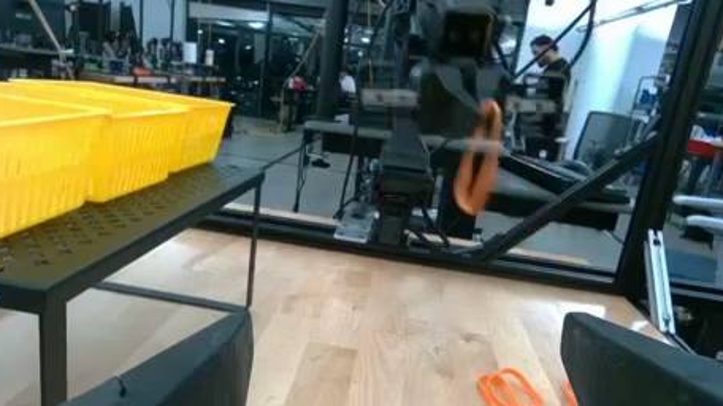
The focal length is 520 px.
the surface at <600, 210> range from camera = 110.3 cm
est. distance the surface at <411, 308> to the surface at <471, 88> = 27.8 cm
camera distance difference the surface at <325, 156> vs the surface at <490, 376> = 86.3 cm
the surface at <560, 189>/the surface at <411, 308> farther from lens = The surface at <560, 189>
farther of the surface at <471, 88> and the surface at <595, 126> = The surface at <595, 126>
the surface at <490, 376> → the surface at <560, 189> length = 76.6 cm
